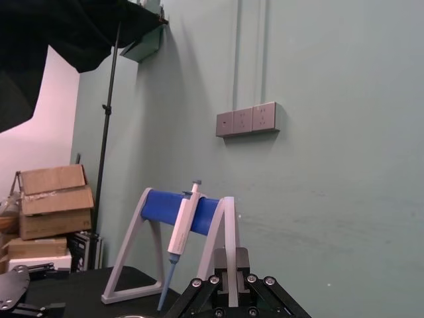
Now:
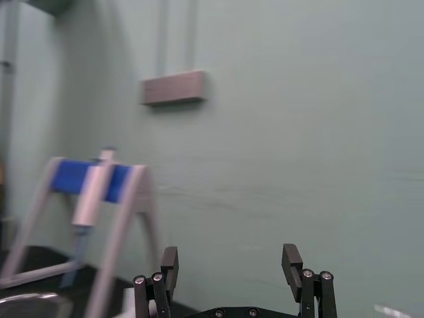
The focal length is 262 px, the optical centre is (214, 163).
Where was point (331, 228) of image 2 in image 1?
out of view
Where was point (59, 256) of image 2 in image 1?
[148, 278]
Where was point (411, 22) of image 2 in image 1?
out of view
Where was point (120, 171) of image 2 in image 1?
[207, 203]
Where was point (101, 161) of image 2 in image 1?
[191, 194]
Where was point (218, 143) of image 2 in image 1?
[294, 173]
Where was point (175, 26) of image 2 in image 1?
[248, 63]
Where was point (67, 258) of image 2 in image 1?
[155, 280]
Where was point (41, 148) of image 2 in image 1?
[127, 177]
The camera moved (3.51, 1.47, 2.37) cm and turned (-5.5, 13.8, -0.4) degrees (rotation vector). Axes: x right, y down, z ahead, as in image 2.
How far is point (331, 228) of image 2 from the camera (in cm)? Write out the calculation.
In image 1: out of view, so can't triangulate
Depth ≈ 62.6 cm
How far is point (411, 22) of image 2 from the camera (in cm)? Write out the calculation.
In image 1: out of view, so can't triangulate
Depth ≈ 56.1 cm
